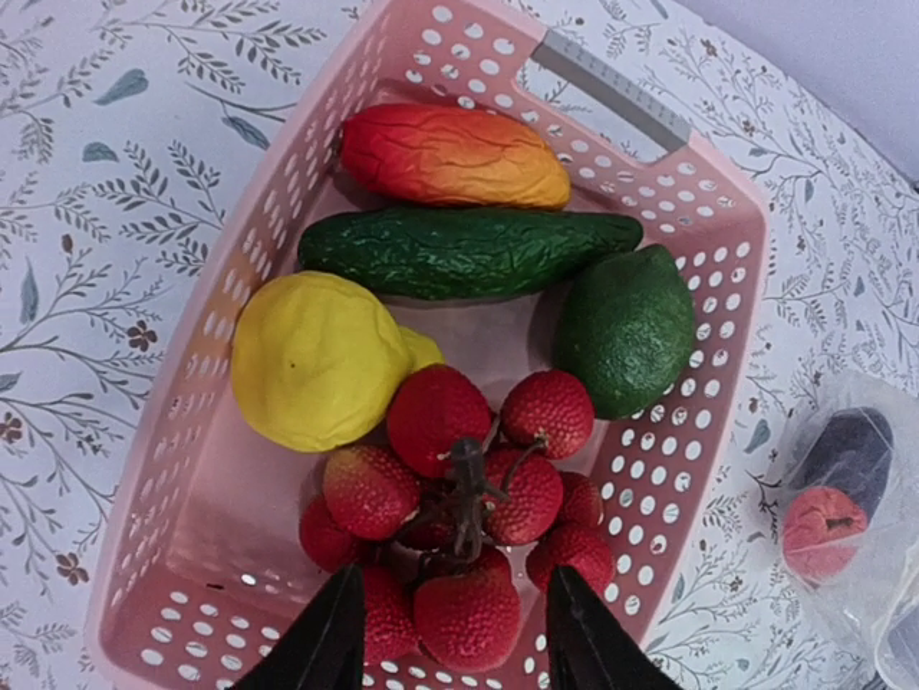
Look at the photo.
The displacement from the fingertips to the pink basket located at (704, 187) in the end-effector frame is 122 millimeters right, 63 millimeters up and 162 millimeters forward.
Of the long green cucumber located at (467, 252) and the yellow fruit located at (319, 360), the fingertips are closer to the yellow fruit.
